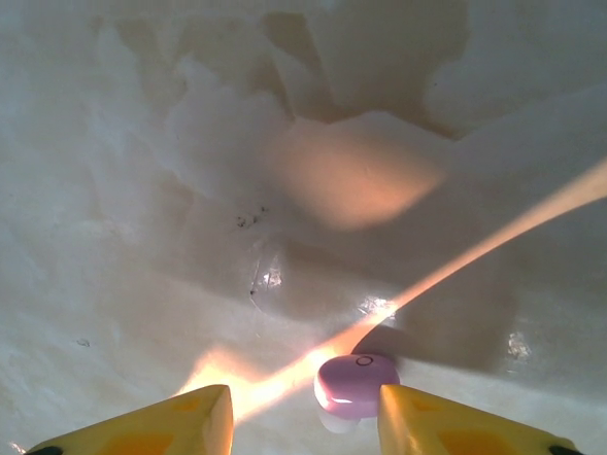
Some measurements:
pre-approach gripper alignment for the purple earbud:
12 mm right, then 1 mm up.
forward gap from the fingertips along the approach axis to the purple earbud:
5 mm.
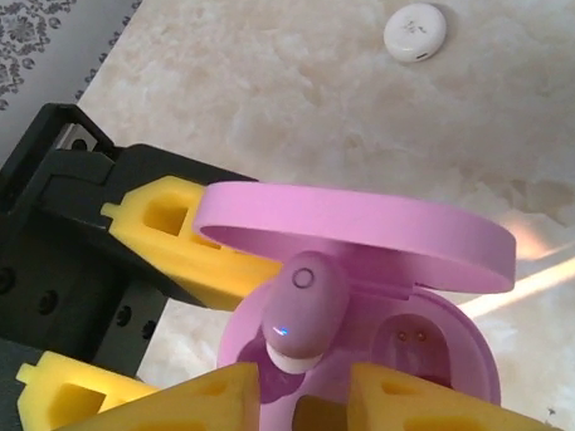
pre-approach gripper alignment for the small white closed round case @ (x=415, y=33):
90 mm right, then 22 mm up.
forward gap from the fingertips along the approach axis to the small white closed round case:
336 mm.
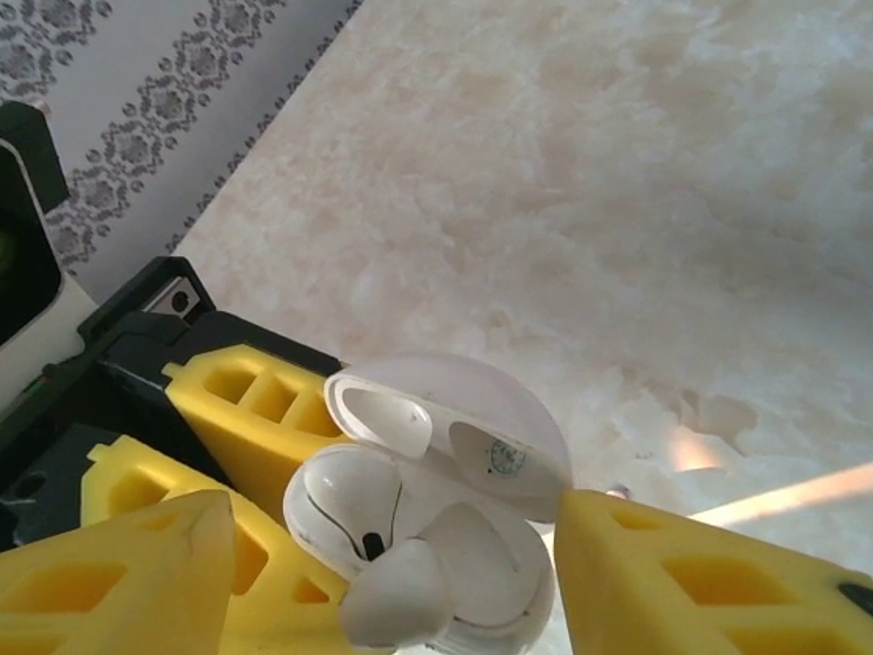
pre-approach gripper alignment for the earbud @ (x=399, y=601):
0 mm right, then 5 mm down.
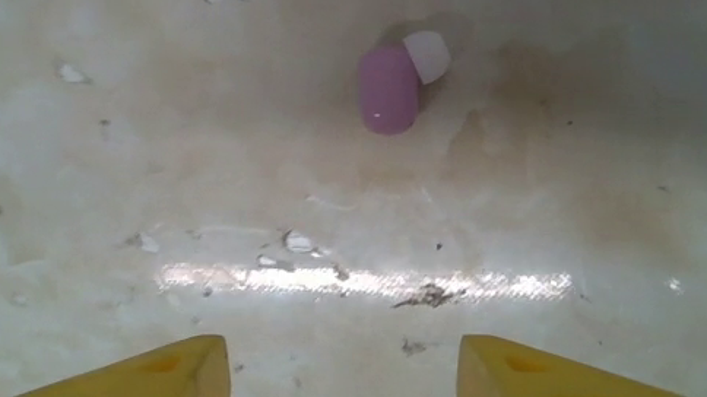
pre-approach gripper alignment for the loose earbud @ (x=392, y=86):
12 mm right, then 27 mm up.
